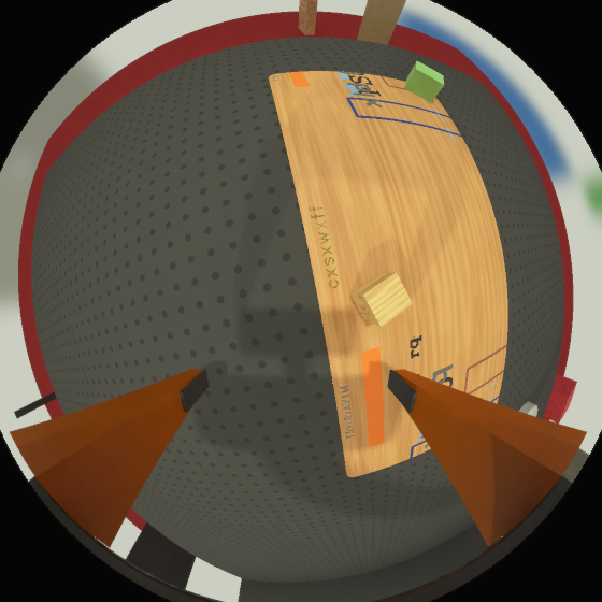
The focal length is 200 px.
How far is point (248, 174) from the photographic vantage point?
12.3cm

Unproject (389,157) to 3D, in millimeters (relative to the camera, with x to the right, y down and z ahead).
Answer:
(71, -114, 123)

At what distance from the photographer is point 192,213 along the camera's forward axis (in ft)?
0.405

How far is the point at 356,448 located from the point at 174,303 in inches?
7.33

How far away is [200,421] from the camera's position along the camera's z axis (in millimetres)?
134

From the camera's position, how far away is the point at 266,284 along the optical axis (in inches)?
5.05

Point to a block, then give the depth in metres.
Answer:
(382, 298), 0.102 metres

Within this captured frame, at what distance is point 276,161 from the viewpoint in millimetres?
123

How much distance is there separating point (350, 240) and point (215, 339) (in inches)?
4.44

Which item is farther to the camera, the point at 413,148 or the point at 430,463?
the point at 430,463

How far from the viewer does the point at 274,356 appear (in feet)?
0.431

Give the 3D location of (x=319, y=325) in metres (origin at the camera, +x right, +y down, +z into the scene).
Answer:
(0.012, 0.016, 0.131)

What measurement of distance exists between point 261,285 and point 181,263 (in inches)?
2.45

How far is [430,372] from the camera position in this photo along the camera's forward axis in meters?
0.135

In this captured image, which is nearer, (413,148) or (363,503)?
(413,148)

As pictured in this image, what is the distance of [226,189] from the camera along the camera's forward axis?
12.3 centimetres

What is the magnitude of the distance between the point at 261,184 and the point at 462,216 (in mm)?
169
